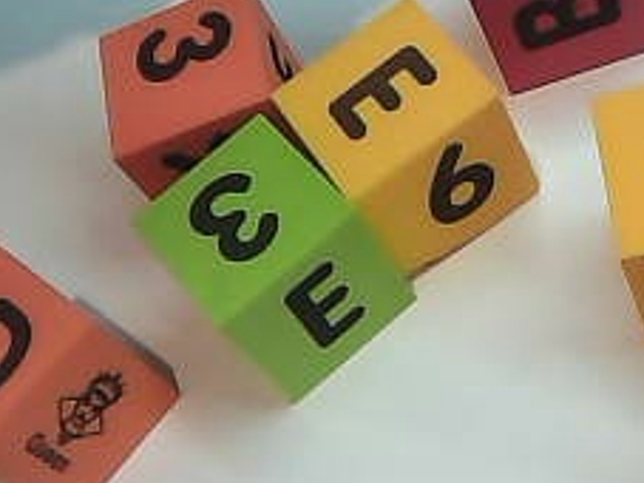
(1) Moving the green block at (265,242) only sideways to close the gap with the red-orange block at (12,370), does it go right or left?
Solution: Left.
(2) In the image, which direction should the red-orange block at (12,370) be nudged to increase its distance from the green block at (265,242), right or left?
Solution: Left.
